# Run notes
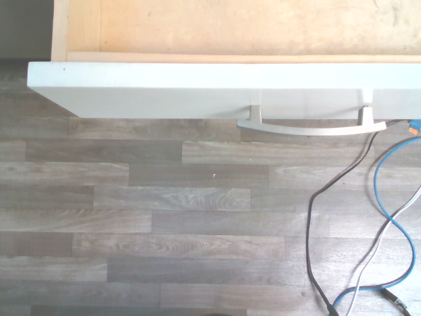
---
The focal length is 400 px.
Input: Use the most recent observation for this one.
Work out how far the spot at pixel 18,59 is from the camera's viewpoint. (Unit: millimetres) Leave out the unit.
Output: 1152
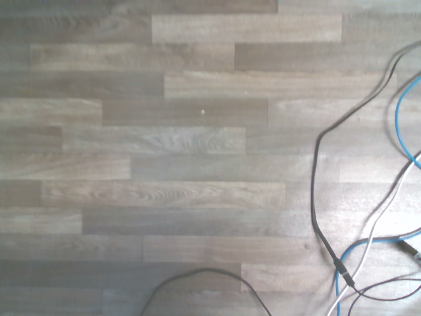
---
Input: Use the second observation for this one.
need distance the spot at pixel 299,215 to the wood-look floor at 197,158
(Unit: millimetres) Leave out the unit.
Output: 281
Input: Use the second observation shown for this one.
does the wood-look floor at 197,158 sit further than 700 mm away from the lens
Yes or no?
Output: Yes
